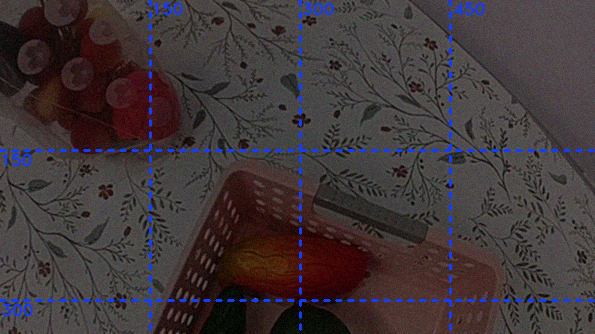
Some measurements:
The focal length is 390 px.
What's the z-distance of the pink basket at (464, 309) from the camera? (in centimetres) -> 28.4
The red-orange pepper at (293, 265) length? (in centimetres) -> 11.2
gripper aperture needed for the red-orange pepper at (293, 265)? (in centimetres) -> 4.7
